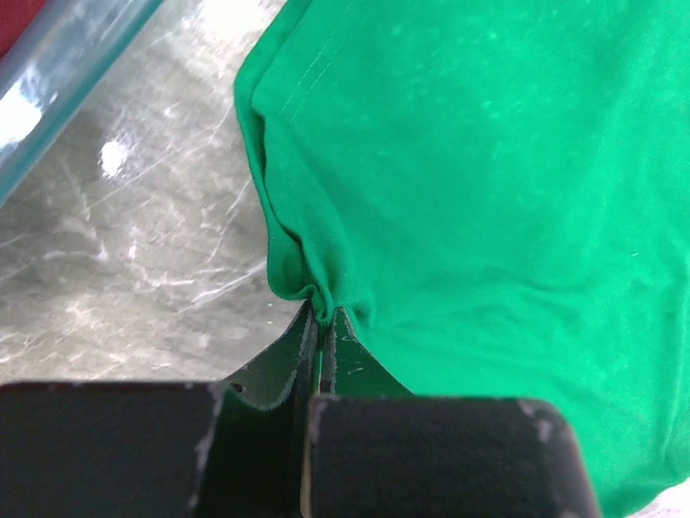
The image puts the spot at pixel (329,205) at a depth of 20.8 cm.
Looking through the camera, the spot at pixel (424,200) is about 22.4 cm away.
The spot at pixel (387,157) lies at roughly 20.8 cm from the camera.
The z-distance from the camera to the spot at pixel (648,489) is 45.0 cm.
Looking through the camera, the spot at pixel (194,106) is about 17.1 cm away.
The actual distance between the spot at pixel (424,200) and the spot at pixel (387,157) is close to 3.3 cm.
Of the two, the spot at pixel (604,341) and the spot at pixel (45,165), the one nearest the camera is the spot at pixel (45,165).
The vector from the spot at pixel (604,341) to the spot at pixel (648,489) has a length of 25.4 cm.
